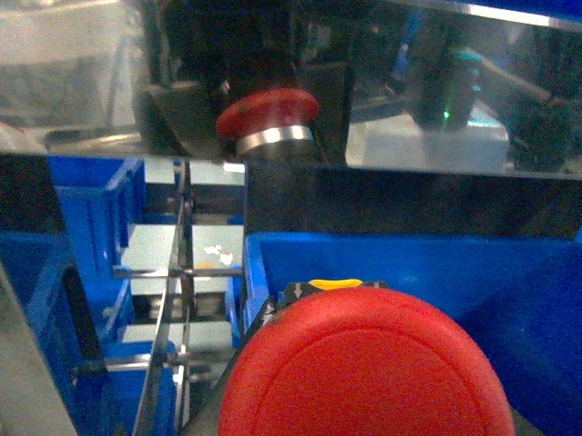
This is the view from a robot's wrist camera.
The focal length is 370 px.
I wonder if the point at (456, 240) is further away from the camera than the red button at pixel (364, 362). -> yep
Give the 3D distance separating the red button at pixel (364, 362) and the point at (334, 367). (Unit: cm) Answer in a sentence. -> Taking depth into account, the red button at pixel (364, 362) and the point at (334, 367) are 0.5 cm apart.
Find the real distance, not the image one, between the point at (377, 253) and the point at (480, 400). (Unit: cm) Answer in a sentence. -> The estimated distance from the point at (480, 400) to the point at (377, 253) is 39.1 cm.
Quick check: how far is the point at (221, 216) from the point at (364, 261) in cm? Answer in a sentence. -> The real-world distance between the point at (221, 216) and the point at (364, 261) is approximately 54.4 cm.
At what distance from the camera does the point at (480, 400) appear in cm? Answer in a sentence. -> As far as I can tell, the point at (480, 400) is 6.1 cm from the camera.
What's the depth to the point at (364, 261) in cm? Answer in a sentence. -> The camera sees the point at (364, 261) at a depth of 44.9 cm.
